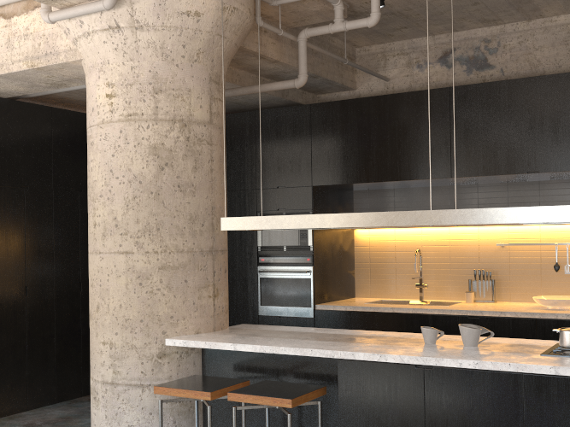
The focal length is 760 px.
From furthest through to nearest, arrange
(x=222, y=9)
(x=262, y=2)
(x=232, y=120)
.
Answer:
(x=232, y=120), (x=262, y=2), (x=222, y=9)

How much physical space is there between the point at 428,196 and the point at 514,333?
199 centimetres

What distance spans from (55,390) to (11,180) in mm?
2163

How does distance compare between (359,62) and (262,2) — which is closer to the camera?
(262,2)

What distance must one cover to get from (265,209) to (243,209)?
0.88ft

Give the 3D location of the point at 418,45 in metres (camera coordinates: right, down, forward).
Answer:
(1.45, -1.83, 8.36)

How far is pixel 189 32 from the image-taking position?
17.8ft

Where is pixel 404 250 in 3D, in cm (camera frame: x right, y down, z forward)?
(131, 41, 837)

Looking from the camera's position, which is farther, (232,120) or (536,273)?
(232,120)

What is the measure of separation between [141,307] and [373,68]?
446 cm

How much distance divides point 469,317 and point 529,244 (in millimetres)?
1203

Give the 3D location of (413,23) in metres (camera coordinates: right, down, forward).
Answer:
(1.30, -1.93, 7.79)

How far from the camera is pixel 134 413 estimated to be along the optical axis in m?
5.35

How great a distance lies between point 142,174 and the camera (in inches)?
213

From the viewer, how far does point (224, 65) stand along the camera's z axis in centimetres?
586

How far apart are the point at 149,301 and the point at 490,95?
364 centimetres

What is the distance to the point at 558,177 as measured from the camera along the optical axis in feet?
23.8

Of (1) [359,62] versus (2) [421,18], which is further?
(1) [359,62]

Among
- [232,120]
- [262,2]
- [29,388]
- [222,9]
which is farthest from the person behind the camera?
[232,120]

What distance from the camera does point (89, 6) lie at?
517 centimetres

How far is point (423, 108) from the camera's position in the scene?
7238 millimetres

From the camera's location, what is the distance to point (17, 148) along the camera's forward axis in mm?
7254

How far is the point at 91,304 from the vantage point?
5.66 m
